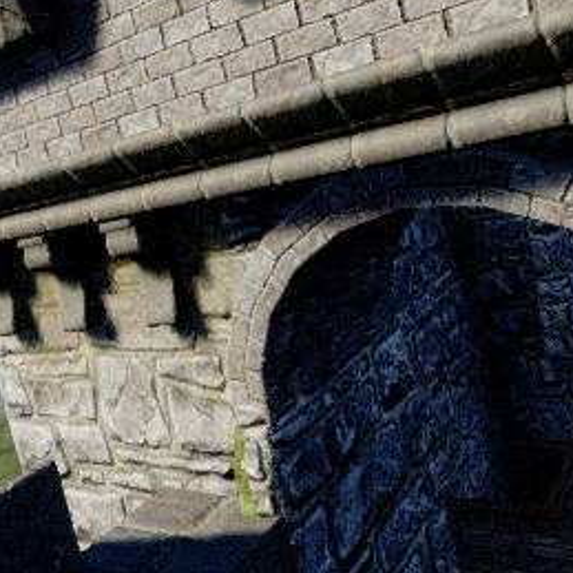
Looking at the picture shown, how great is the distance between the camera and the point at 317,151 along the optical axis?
3.81 m

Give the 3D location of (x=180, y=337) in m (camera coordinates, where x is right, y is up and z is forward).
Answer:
(-0.81, -0.35, 5.39)

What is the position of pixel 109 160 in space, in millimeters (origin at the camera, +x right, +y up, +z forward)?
(-1170, 844, 4514)

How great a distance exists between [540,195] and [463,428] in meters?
8.74

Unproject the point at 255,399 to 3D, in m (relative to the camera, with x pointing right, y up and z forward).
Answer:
(-0.23, -0.75, 5.08)

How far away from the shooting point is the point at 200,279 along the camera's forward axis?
510cm

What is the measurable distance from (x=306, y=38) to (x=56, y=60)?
197cm

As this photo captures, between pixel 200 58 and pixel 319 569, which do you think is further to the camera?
pixel 319 569

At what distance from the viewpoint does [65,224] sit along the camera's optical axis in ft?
16.8

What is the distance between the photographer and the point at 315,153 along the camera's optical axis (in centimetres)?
382

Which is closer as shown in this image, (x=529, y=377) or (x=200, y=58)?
(x=200, y=58)

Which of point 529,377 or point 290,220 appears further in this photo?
point 529,377

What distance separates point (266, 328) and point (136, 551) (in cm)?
182

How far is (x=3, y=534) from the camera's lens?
13.4 feet

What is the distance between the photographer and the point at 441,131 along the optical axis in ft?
11.2

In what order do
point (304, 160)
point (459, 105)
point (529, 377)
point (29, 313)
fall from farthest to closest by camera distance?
point (529, 377), point (29, 313), point (304, 160), point (459, 105)

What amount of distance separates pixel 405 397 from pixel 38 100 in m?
4.14

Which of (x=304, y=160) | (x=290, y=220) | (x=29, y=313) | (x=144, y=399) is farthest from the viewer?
(x=29, y=313)

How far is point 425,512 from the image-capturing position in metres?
6.86

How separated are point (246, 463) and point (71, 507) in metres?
2.57

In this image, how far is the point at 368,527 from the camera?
602 centimetres

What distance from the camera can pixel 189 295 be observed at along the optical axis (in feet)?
17.1

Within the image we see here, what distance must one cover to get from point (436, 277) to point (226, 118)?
819 centimetres
